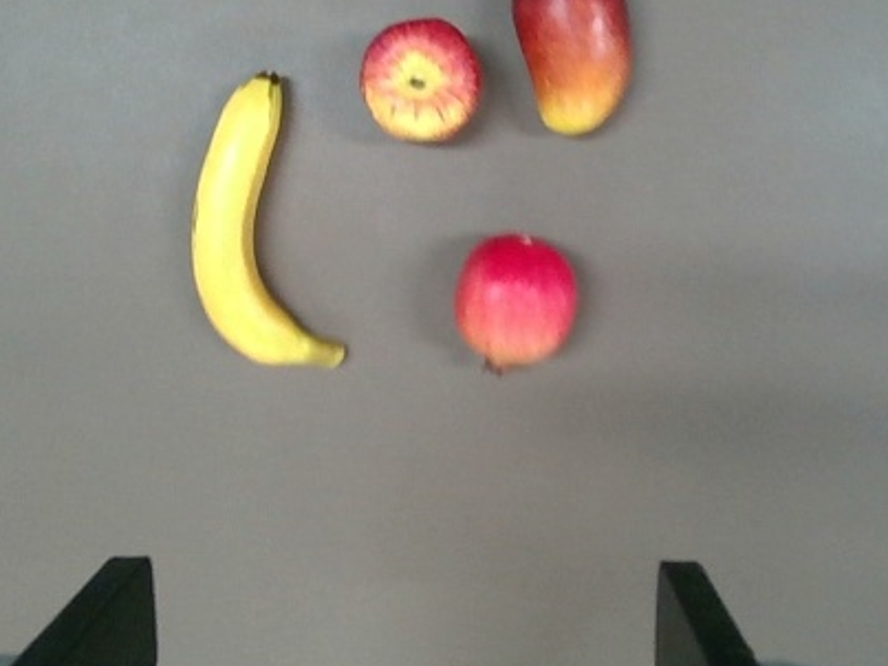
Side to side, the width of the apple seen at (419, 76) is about 0.068 metres.
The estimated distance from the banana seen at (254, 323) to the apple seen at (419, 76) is 0.188 metres.
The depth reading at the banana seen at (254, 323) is 0.544 metres.
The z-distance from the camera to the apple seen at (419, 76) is 0.487 metres.
